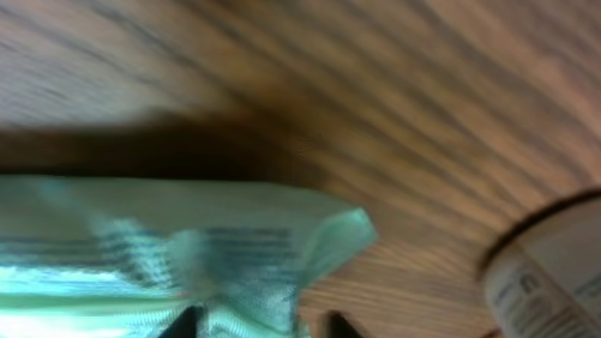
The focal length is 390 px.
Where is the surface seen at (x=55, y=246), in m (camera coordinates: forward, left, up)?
(0.082, 0.055, -0.018)

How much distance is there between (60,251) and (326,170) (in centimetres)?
6.7

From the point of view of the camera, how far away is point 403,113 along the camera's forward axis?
96 mm

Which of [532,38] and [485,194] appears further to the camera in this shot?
[485,194]

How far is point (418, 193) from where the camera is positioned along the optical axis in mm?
116

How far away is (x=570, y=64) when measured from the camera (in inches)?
3.77

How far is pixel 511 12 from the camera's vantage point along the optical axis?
3.33 inches

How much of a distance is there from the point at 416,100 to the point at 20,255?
0.097 m

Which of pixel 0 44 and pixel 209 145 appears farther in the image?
pixel 209 145

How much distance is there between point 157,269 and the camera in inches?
3.53

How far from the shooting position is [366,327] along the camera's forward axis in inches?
6.62

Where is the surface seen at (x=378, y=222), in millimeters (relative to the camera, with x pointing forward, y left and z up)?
(122, -24, -17)

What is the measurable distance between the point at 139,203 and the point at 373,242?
0.075 meters

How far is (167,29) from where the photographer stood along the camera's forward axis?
7.3cm

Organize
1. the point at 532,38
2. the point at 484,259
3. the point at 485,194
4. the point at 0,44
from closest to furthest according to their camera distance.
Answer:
1. the point at 0,44
2. the point at 532,38
3. the point at 485,194
4. the point at 484,259

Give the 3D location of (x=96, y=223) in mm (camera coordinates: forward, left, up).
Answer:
(85, 47, -13)

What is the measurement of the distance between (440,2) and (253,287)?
0.245 ft

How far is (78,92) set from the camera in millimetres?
78

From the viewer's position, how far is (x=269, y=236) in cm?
9.0

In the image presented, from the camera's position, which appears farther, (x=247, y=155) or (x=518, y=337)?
(x=518, y=337)

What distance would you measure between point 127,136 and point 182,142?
0.013 meters

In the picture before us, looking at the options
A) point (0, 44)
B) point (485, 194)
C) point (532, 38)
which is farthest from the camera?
point (485, 194)
